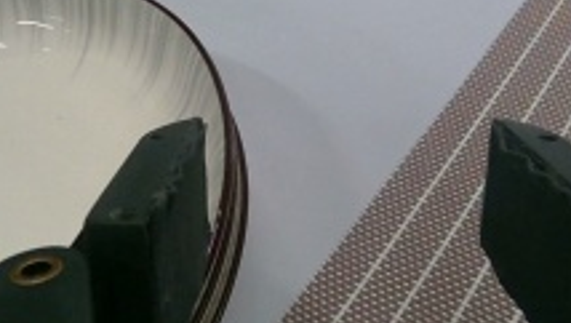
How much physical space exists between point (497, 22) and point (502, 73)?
1.16 inches

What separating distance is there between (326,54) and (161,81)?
72 mm

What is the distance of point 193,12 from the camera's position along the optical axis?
249mm

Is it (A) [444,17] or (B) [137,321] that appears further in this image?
(A) [444,17]

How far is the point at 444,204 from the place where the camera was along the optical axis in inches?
6.95

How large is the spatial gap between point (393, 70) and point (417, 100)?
17mm

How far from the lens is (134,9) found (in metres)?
0.18

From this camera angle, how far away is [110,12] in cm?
18.9

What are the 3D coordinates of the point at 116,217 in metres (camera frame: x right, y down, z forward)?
(-0.019, 0.006, 0.064)

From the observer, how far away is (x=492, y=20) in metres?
0.23

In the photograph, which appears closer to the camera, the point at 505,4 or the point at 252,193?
the point at 252,193

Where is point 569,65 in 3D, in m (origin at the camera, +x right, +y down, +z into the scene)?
(0.104, -0.035, 0.207)

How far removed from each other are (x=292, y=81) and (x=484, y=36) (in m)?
0.08

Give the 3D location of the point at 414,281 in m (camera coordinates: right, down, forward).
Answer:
(0.036, 0.033, 0.162)

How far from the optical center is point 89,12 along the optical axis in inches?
7.63

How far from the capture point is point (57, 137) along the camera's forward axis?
0.628 ft

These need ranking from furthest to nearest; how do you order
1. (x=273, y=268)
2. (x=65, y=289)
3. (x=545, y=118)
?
(x=545, y=118)
(x=273, y=268)
(x=65, y=289)

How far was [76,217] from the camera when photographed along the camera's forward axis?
175 mm

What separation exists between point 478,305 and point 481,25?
11.9cm

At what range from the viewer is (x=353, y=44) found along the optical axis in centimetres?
22.6

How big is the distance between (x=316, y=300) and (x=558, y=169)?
0.304 ft

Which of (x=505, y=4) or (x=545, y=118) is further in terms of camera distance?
(x=505, y=4)

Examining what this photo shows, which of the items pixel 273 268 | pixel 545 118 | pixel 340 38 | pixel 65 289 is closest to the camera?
pixel 65 289
